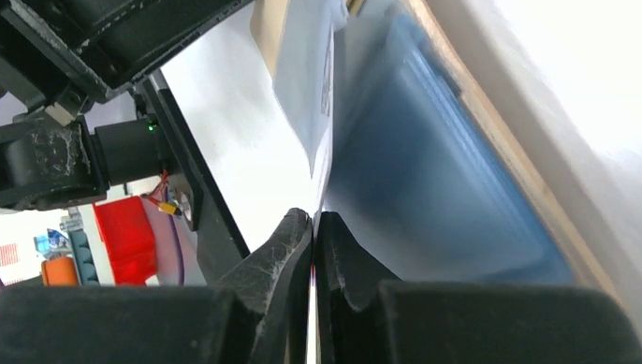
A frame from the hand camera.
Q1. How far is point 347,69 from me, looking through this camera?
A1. 14.5 centimeters.

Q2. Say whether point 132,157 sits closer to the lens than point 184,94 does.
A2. No.

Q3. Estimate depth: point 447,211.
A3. 12.3 centimeters.

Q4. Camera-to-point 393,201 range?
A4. 14.4 centimeters.

